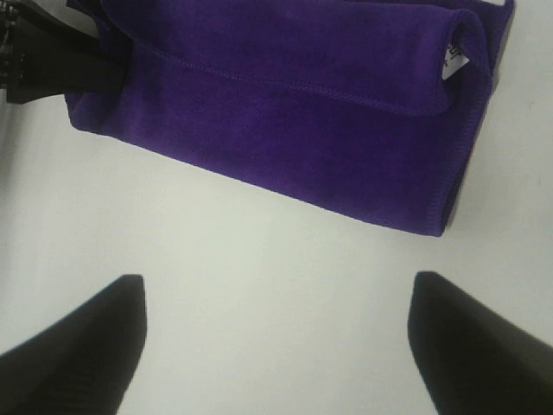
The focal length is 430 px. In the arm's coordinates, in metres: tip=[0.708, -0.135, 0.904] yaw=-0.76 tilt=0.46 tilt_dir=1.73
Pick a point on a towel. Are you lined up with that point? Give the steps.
Towel: pixel (284, 112)
Going straight down, the gripper lands at: (365, 222)
Gap right in the picture ≈ -0.055 m
Gap up in the picture ≈ 0.069 m
Picture right, in the arm's axes = (cos(yaw), sin(yaw)) = (cos(-0.76), sin(-0.76)) = (0.725, -0.689)
Picture up, in the arm's axes = (-sin(yaw), cos(yaw)) = (0.689, 0.725)
Move = gap right × picture right + gap up × picture up = -0.055 × (0.725, -0.689) + 0.069 × (0.689, 0.725) = (0.008, 0.088) m
Goal = tip + move = (0.708, -0.135) + (0.008, 0.088) = (0.716, -0.047) m
Distance to move = √(0.008² + 0.088²) = 0.088 m
Lined up (within 0.02 m)? 0.088 ≥ 0.02, so no
